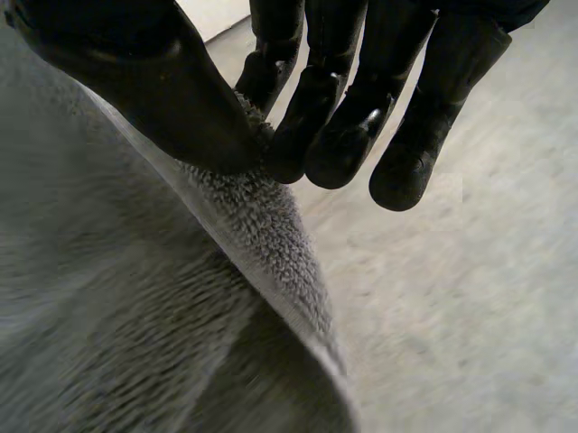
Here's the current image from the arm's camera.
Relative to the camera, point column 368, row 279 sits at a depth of 64.5 cm.
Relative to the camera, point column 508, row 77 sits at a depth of 86.5 cm.
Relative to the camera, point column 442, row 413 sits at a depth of 53.3 cm.
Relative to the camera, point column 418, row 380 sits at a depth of 55.8 cm.
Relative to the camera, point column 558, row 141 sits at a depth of 76.2 cm.
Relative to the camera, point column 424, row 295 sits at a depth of 62.2 cm.
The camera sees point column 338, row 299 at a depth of 63.2 cm.
